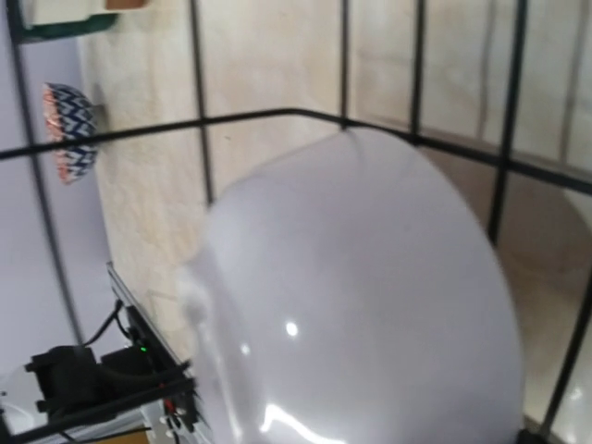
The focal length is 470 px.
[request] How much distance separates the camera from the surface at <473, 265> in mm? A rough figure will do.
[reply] 85 mm or so.
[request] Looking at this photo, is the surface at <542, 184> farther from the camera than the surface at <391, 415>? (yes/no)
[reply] yes
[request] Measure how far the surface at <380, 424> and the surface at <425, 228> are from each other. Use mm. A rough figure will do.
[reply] Around 37 mm.
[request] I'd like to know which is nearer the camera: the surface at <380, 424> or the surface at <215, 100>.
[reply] Closer: the surface at <380, 424>
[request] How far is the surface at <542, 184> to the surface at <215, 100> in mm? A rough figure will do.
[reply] Around 190 mm.
